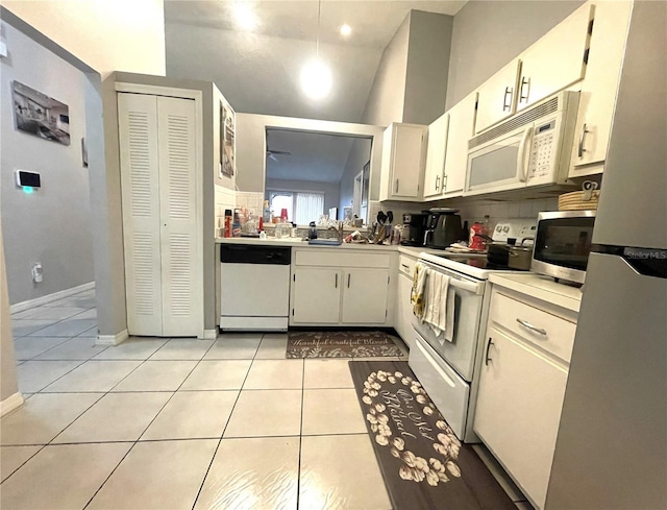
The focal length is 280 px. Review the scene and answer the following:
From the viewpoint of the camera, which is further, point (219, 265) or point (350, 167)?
point (350, 167)

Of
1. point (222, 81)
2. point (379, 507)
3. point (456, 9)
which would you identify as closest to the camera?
point (379, 507)

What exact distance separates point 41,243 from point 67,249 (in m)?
0.34

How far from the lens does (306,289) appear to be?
2.61m

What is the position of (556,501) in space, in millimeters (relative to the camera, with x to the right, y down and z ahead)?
(626, 691, 780)

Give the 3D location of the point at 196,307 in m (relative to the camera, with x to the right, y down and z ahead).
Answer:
(-1.19, 0.45, 2.41)

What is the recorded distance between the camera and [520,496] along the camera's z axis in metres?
1.17

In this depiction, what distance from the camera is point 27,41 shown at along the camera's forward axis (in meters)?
2.81

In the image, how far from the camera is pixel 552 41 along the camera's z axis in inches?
52.1

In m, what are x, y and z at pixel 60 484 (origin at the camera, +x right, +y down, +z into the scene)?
(-1.09, 0.92, 1.11)

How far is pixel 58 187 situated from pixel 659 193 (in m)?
4.74

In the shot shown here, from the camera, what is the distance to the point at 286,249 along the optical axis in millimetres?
2533

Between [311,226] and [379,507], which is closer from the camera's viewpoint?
[379,507]

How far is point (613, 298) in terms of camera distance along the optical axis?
644 mm

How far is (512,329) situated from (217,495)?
1385 millimetres

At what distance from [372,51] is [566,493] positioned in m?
4.34

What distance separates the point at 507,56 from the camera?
2070mm

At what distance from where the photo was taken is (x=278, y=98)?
14.7ft

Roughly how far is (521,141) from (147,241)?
8.81 feet

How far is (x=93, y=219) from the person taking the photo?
2.11 meters

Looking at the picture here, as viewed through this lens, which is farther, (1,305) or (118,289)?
(118,289)

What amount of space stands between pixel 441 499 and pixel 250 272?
6.55ft

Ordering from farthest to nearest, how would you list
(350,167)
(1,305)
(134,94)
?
(350,167) → (134,94) → (1,305)
